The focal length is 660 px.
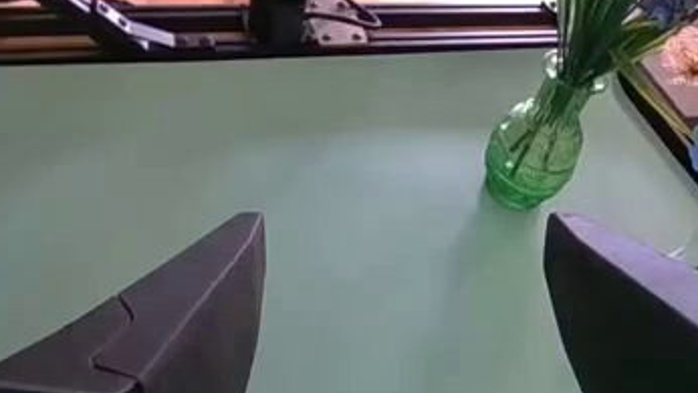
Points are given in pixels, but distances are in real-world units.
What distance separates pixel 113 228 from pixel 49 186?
62mm

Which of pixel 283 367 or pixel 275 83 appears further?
pixel 275 83

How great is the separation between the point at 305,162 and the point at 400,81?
0.478 ft

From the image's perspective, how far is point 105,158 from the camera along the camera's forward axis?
0.510 m

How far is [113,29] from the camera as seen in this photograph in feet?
1.813

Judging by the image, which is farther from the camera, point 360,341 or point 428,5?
point 428,5

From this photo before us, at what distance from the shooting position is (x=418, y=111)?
1.995 feet

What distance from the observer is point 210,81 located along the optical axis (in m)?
0.582

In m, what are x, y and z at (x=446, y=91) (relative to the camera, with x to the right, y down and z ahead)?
(0.096, -0.104, 0.634)

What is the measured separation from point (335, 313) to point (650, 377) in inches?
15.56

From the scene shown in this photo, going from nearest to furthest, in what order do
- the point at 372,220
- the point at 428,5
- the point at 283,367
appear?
1. the point at 283,367
2. the point at 372,220
3. the point at 428,5

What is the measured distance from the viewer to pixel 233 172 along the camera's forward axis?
525 mm

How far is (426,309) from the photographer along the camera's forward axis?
48.2cm

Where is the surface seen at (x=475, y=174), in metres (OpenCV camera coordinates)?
(0.111, -0.021, 0.574)

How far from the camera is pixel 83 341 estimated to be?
6.6 cm

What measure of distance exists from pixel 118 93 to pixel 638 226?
1.518 ft

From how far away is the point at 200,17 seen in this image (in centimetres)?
62.5

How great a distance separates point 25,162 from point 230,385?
0.469 meters

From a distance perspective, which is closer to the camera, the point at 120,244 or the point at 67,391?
the point at 67,391

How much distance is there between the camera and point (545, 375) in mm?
466

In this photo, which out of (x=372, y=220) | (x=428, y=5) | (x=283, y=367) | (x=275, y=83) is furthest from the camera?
(x=428, y=5)

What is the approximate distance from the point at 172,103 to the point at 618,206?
0.401m

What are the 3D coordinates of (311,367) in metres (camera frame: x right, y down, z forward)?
(-0.024, 0.110, 0.438)
